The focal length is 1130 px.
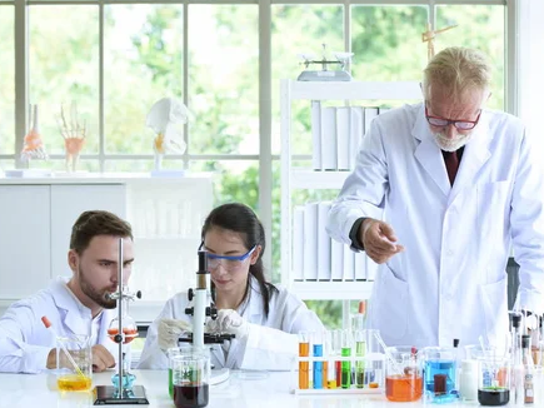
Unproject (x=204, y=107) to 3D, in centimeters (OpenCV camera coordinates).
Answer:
(-34, -49, 571)

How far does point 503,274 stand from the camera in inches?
132

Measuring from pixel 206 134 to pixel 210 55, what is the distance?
42cm

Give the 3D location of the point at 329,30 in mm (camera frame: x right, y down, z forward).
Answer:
(292, -881, 5770)

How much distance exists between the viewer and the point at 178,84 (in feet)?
18.2

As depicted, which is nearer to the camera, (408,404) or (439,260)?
(408,404)

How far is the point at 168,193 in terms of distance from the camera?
5.20 metres

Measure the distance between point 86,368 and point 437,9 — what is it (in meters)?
3.25

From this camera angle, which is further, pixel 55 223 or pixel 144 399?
pixel 55 223

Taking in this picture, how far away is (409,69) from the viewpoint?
21.6 feet

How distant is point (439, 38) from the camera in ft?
18.8

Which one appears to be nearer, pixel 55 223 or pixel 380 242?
pixel 380 242

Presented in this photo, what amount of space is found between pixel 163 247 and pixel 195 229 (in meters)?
0.21

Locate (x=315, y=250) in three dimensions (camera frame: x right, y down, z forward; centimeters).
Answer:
(18, 19, 458)

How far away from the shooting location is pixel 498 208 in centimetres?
333

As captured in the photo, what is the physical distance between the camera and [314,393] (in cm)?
288

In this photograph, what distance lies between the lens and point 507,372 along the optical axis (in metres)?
2.77

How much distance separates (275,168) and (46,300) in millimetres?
2189

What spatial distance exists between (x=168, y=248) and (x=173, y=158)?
0.51 metres

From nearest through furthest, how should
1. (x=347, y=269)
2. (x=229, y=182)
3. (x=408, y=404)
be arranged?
1. (x=408, y=404)
2. (x=347, y=269)
3. (x=229, y=182)

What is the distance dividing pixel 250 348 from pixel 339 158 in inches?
63.0

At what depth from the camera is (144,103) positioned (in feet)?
18.4

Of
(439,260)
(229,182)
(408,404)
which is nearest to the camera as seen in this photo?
(408,404)
